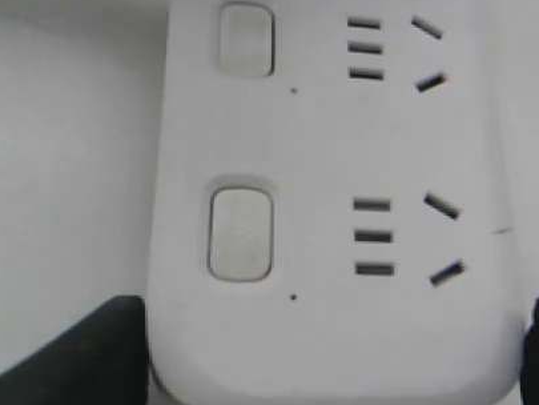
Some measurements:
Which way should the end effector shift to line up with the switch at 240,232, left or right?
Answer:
left
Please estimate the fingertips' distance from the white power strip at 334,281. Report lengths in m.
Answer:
0.022
